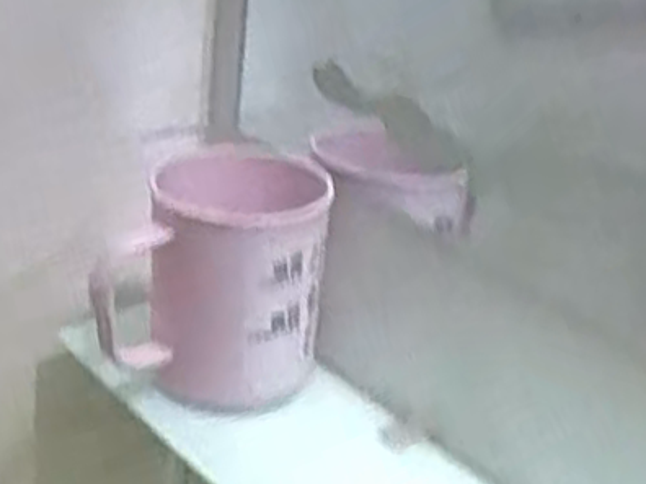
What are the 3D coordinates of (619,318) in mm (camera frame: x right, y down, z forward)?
(281, 73, 1073)

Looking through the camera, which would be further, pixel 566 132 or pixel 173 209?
pixel 566 132

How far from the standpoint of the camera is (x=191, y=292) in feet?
1.626

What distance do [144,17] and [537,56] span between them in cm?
46.0

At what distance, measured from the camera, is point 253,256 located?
1.577 ft

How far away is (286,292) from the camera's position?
0.489 meters

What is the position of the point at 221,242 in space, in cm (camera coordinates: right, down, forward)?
(-4.5, 0.0, 47.9)

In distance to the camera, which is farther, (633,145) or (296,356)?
(633,145)

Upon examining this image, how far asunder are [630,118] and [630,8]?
105mm

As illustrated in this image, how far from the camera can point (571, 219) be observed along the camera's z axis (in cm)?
99.3

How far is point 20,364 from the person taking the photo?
1.895ft

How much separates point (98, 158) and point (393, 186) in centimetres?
16.1

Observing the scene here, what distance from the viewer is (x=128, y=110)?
1.780 ft

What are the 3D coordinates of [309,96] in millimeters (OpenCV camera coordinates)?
(-8, -87, 655)

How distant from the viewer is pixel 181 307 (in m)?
0.500

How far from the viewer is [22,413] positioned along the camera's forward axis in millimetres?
589

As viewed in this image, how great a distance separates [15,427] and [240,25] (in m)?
0.251

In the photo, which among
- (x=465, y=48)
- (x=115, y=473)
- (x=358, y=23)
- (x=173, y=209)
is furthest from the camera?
(x=465, y=48)

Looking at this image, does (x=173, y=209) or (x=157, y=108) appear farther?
(x=157, y=108)

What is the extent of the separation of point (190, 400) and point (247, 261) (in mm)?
80

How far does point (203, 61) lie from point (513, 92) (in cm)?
35.9

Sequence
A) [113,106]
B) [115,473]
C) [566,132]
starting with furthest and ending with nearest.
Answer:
[566,132] → [115,473] → [113,106]

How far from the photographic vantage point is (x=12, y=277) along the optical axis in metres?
0.554
